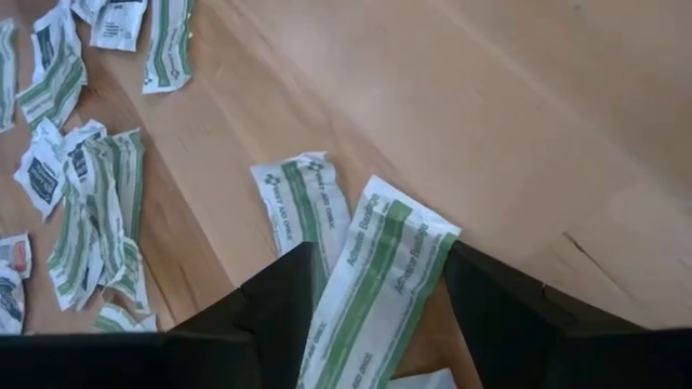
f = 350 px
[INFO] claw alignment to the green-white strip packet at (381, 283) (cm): left 0.1, then down 1.3
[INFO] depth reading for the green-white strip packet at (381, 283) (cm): 11.7
